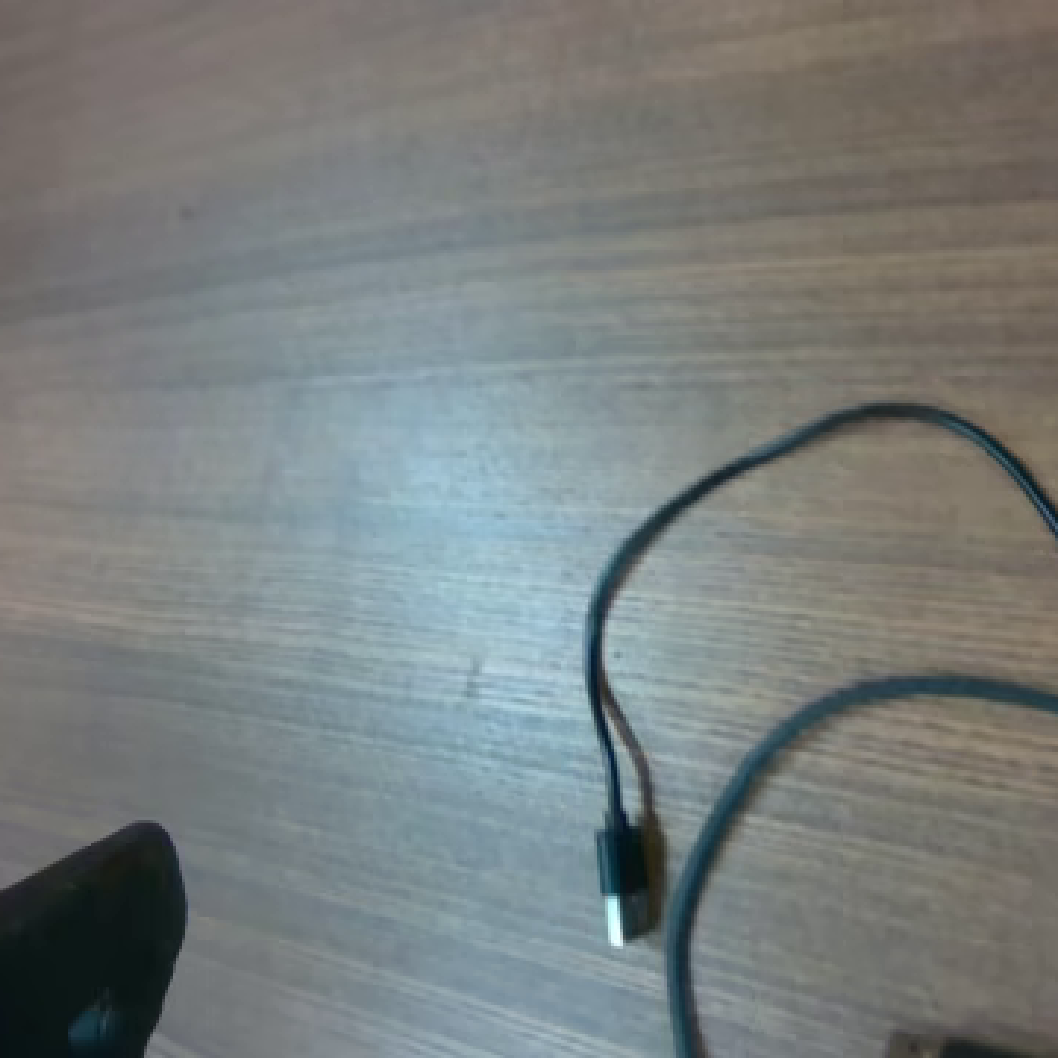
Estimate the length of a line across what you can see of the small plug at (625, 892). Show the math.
Real span ≈ 3.1 cm
Edges: (616, 815), (631, 937)
Apparent span = √((631 - 616)² + (937 - 815)²) = 123 px
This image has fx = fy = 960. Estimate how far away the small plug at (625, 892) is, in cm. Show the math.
Distance from the camera = focal length × real span / apparent span = 960 × 3.1 / 123 = 24.2 cm
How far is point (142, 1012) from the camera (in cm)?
8.8
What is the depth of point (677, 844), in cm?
25.1
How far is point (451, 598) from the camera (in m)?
0.297
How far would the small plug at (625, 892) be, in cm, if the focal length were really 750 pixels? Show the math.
Distance from the camera = focal length × real span / apparent span = 750 × 3.1 / 123 = 18.9 cm
